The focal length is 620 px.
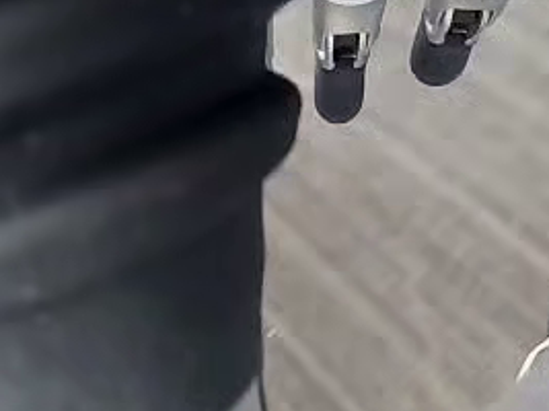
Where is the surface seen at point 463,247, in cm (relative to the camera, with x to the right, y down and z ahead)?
(18.7, 4.2, 64.3)

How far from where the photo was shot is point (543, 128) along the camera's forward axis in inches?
24.32

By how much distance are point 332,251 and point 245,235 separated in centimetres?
63.6

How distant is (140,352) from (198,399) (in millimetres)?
11

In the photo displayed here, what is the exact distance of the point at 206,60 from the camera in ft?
0.186

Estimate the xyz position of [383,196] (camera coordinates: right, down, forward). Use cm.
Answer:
(11.6, -1.0, 68.0)

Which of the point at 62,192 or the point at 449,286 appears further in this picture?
the point at 449,286

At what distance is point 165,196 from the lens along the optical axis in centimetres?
5.7

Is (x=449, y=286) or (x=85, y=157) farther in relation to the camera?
(x=449, y=286)

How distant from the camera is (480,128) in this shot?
2.105ft

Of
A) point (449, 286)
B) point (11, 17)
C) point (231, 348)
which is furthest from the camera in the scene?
point (449, 286)

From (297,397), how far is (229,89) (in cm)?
68.7

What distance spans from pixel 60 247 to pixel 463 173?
629 millimetres

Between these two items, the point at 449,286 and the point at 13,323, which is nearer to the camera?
the point at 13,323

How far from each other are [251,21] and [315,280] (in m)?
0.656

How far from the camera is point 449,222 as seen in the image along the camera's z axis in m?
0.650

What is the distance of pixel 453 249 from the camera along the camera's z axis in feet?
2.121

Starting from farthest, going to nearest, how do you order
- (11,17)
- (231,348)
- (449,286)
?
(449,286) → (231,348) → (11,17)

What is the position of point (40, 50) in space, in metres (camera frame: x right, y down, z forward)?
(-0.018, -0.012, 0.047)

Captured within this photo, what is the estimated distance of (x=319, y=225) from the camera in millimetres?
706

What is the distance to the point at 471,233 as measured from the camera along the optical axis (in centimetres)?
64.1

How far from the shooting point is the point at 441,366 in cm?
64.5
